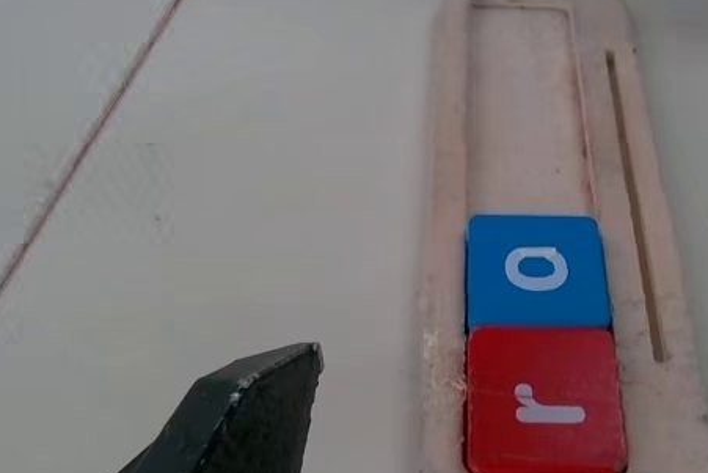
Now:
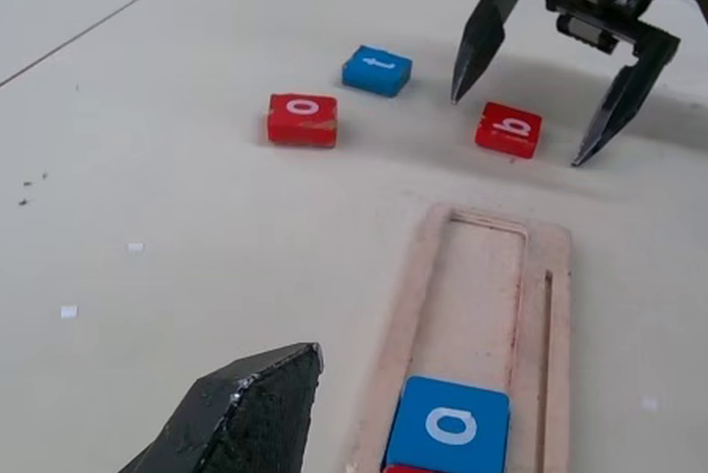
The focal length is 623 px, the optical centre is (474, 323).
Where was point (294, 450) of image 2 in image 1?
on the gripper
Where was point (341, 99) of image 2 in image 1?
out of view
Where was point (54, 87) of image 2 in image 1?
out of view
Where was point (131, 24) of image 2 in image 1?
out of view
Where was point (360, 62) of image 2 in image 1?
out of view
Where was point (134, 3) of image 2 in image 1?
out of view
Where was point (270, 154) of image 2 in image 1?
out of view
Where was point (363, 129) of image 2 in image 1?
out of view
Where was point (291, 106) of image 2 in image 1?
out of view
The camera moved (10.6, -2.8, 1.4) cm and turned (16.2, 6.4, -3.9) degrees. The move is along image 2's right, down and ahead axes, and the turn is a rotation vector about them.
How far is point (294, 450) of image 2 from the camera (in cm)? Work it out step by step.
Same point in image 1: it moves with the camera, so can't triangulate
Depth ≈ 9.0 cm
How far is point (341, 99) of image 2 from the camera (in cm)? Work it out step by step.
Same point in image 1: out of view, so can't triangulate
Depth ≈ 31.8 cm
